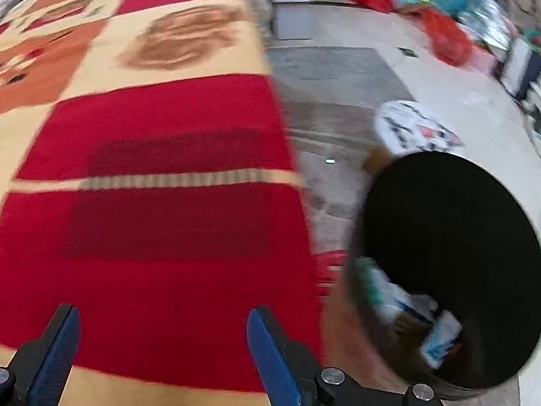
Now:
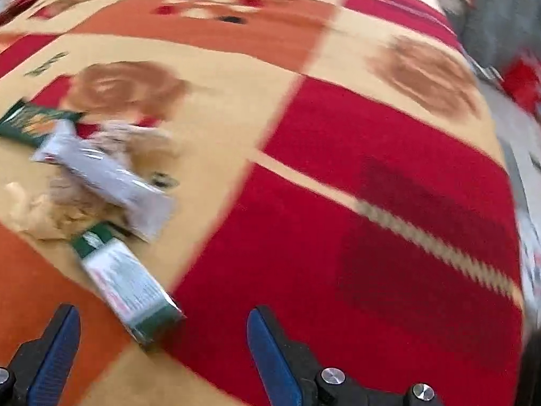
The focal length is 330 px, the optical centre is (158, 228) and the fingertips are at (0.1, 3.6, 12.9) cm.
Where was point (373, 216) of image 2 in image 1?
[94, 186]
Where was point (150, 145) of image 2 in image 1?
out of view
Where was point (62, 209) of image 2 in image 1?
out of view
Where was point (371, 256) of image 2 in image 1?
[89, 215]
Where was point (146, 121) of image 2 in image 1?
out of view
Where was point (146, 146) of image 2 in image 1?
out of view
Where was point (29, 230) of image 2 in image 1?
out of view
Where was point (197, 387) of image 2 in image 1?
out of view
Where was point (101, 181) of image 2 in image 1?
out of view
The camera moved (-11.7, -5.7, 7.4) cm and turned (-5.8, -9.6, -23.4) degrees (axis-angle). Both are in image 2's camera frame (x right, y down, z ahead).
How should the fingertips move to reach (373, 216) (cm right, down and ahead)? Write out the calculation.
Match in image 1: (94, 186)
Lens distortion: too large to triangulate
Depth: about 16.8 cm
Right of the camera: about 12.9 cm
Down from the camera: about -0.7 cm
Offset = (right, down, depth) - fingertips = (12.9, -0.7, 16.8) - (0.1, 3.6, 12.9) = (12.8, -4.3, 3.9) cm
Between the fingers? no
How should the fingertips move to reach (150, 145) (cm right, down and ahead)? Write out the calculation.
Match in image 1: out of view, so can't triangulate
Depth: about 21.0 cm
Right of the camera = (x - centre x) * depth / focal length = (150 - 158) * 21.0 / 330 = -0.5 cm
Down from the camera = (y - centre y) * depth / focal length = (145 - 228) * 21.0 / 330 = -5.3 cm
Offset = (right, down, depth) - fingertips = (-0.5, -5.3, 21.0) - (0.1, 3.6, 12.9) = (-0.6, -8.9, 8.1) cm
Between the fingers? no
